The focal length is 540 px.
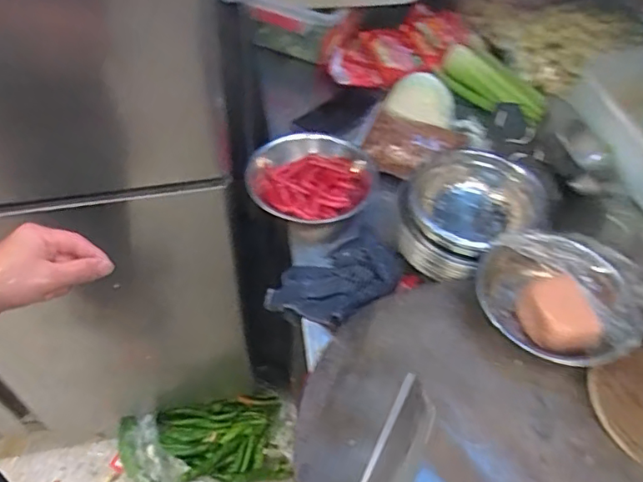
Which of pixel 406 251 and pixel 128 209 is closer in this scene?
pixel 406 251

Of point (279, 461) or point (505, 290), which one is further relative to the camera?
point (279, 461)

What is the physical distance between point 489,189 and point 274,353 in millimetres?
958

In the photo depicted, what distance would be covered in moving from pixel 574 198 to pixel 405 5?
45.0 centimetres

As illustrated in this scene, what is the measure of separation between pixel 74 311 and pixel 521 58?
1143 millimetres

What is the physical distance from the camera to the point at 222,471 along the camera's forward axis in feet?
4.31

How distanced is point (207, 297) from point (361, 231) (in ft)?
2.06

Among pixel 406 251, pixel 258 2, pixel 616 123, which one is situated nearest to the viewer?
pixel 406 251

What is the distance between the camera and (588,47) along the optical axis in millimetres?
1036

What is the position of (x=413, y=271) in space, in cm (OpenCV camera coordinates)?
(12.1, 4.0, 71.6)

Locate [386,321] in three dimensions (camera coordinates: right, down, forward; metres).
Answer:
(0.074, 0.092, 0.618)

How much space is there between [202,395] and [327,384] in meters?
0.83

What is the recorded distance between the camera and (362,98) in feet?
3.27

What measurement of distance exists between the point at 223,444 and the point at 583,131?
1.09 metres

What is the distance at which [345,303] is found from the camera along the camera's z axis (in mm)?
700

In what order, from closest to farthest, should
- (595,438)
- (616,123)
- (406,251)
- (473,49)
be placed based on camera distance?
(595,438) → (406,251) → (616,123) → (473,49)

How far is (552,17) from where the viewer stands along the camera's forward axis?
116.8 centimetres

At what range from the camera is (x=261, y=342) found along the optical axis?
1581 millimetres

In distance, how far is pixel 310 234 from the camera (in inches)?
31.65

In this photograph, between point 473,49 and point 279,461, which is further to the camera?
point 279,461

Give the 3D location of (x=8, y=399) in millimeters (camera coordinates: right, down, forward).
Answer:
(-660, 334, 1113)

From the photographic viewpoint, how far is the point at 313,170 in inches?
33.46

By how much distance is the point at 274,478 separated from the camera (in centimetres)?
131.6
